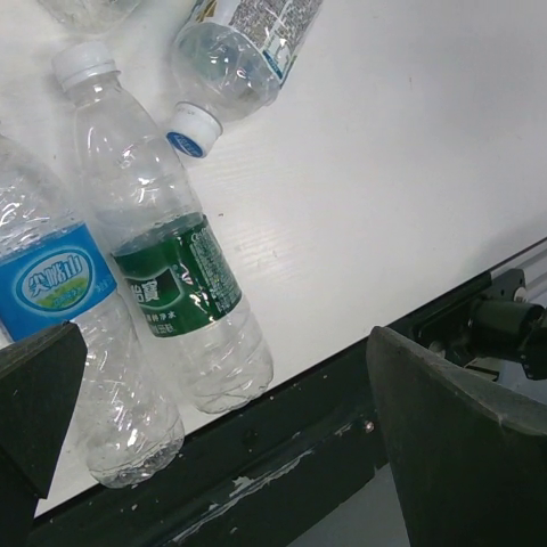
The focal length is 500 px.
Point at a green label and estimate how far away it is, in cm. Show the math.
Location: (184, 285)
Edges: (138, 302), (225, 260)
Apparent span = √((225 − 138)² + (302 − 260)²) = 97 px
True span ≈ 5.6 cm
Distance = focal length × true span ÷ apparent span = 500 × 5.6 ÷ 97 = 28.9 cm
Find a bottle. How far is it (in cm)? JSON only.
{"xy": [22, 242], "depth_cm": 23.4}
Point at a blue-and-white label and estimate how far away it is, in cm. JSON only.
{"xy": [42, 285], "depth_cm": 23.8}
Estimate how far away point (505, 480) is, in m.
0.07
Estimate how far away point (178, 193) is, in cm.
28.0
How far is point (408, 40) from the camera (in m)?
0.45
